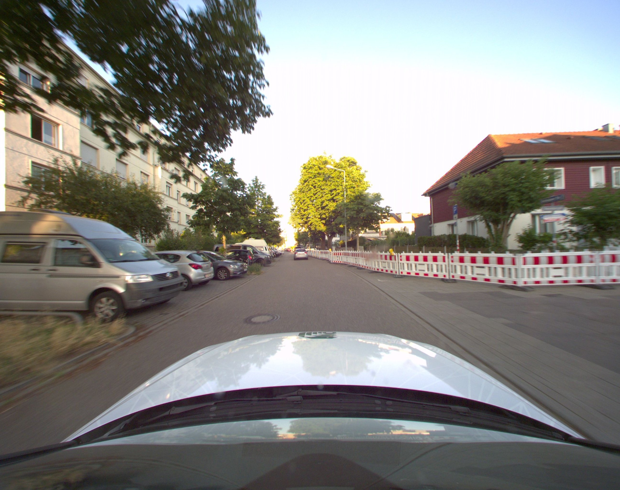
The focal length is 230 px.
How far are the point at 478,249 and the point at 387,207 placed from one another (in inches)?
337

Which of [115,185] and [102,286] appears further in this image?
[115,185]

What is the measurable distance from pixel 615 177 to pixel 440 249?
32.2ft

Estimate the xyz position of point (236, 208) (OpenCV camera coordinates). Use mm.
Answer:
(-5310, -2354, 15818)

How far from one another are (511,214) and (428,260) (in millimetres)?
5538

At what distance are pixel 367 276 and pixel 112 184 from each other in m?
16.3

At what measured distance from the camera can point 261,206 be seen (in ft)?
87.1

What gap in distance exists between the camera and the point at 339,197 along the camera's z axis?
102 feet

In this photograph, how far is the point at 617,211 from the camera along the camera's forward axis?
938cm

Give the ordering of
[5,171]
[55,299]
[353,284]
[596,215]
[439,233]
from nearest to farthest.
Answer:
[55,299]
[353,284]
[596,215]
[5,171]
[439,233]

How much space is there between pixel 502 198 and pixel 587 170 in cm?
725

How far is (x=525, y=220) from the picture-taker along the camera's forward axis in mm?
13206

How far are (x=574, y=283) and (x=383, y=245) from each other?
2069 centimetres

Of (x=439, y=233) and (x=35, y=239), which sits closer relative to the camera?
(x=35, y=239)

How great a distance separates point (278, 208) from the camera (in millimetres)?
27433

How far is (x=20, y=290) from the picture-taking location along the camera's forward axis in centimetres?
508

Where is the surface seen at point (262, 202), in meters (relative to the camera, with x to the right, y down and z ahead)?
(-6.27, -4.92, 28.15)

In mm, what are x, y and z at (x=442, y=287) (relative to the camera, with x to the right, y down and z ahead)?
(4230, 1441, 7680)

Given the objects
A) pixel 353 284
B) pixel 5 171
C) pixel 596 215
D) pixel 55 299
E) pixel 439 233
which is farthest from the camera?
pixel 439 233

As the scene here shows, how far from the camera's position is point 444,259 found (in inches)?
358

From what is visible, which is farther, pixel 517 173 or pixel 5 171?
pixel 5 171

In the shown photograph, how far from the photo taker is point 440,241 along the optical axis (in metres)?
17.3

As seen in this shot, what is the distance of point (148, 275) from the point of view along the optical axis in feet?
17.8
